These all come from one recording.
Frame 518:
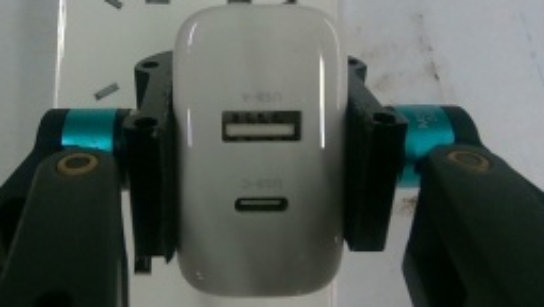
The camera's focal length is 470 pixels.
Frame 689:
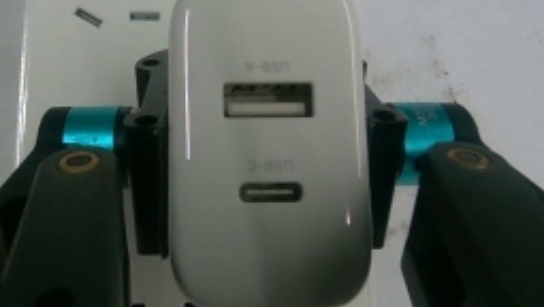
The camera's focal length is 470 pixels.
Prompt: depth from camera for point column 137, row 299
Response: 10.6 centimetres.

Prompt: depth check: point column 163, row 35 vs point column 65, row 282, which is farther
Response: Point column 163, row 35.

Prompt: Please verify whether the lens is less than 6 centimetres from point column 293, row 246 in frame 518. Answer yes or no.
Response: No.

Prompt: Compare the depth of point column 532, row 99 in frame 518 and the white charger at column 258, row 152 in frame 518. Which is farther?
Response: Point column 532, row 99 in frame 518.

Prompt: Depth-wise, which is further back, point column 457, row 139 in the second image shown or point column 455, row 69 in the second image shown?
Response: Point column 455, row 69 in the second image shown.

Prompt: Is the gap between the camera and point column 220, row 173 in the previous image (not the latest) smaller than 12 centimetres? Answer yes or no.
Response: Yes.

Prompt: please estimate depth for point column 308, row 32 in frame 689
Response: 7.1 centimetres.

